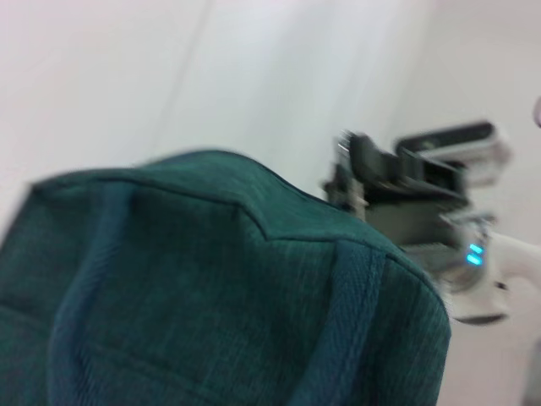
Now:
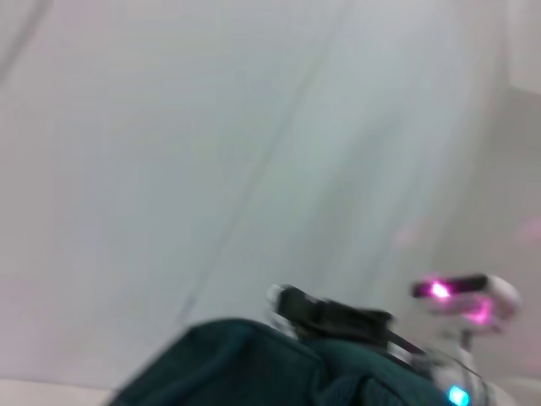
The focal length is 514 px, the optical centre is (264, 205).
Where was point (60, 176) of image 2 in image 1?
out of view
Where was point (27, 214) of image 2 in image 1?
out of view
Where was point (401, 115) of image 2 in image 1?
out of view
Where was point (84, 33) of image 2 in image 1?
out of view
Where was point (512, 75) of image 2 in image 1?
out of view
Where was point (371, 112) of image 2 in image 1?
out of view
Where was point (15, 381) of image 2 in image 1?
out of view
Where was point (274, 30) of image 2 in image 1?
out of view
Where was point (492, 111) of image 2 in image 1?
out of view
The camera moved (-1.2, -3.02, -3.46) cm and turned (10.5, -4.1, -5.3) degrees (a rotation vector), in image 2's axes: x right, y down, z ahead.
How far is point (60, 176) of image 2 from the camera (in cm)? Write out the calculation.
In image 1: out of view, so can't triangulate
Depth by eye ≈ 47.3 cm
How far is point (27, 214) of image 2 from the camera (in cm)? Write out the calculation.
In image 1: out of view, so can't triangulate
Depth by eye ≈ 46.1 cm
